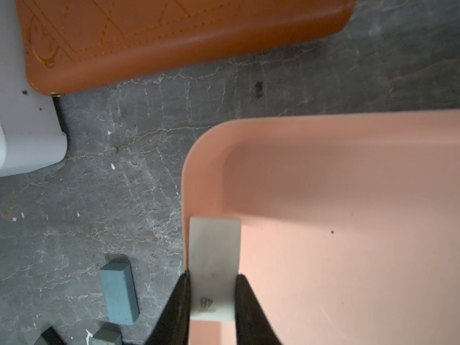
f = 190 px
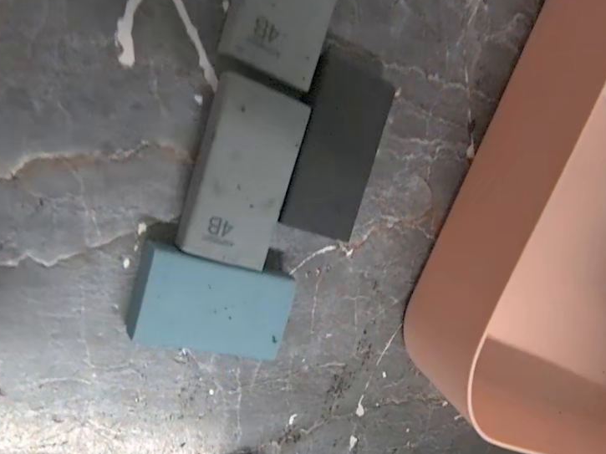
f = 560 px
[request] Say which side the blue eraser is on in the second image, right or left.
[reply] left
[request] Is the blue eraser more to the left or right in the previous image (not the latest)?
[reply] left
